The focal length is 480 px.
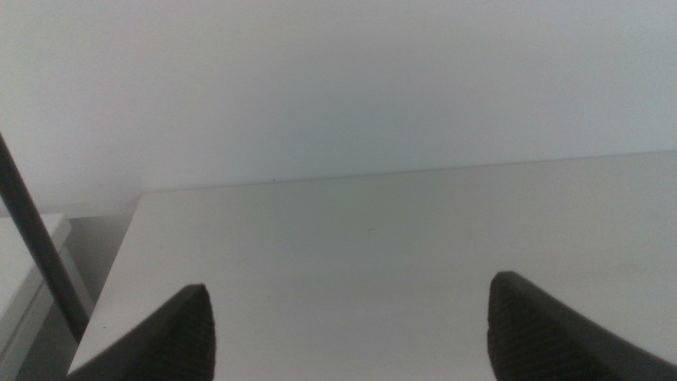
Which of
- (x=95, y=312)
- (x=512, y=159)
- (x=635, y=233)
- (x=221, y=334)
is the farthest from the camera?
(x=512, y=159)

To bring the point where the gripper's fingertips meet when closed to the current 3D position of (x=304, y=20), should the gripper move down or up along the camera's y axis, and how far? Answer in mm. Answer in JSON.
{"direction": "up", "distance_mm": 228}

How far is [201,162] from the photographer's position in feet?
2.136

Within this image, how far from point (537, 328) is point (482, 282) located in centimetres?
41.7

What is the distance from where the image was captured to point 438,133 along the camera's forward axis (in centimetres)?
65.2

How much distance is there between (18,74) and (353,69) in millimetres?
396

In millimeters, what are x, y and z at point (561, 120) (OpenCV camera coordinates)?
(295, -99, 653)

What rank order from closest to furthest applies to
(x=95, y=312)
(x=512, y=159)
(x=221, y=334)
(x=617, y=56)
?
(x=221, y=334) → (x=95, y=312) → (x=617, y=56) → (x=512, y=159)

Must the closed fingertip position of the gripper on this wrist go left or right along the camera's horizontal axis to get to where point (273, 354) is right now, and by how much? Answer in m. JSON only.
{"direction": "left", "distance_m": 0.066}

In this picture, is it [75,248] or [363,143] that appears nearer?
[363,143]

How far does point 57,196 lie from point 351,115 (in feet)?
1.379

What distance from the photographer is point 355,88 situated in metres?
0.606

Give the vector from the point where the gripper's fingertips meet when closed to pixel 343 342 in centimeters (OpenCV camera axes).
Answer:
(-0.4, 10.7, 31.5)

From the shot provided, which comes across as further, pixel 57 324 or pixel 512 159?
pixel 512 159

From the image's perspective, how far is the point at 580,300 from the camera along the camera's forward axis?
0.464 meters

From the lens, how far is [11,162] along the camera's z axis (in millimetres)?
368

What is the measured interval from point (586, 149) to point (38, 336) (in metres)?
0.738

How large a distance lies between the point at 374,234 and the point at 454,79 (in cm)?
22.3

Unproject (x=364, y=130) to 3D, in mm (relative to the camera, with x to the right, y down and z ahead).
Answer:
(28, -84, 641)

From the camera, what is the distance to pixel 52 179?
0.648 meters

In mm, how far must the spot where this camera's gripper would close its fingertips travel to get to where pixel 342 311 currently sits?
356

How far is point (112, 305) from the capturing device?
485 mm

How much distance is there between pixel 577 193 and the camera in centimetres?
61.8

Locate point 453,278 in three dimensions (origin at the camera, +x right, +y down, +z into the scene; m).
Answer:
(0.113, 0.089, 0.496)

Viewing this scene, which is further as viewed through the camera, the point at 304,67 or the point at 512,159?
the point at 512,159

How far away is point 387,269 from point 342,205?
0.437ft

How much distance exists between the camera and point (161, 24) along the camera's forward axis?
21.48 inches
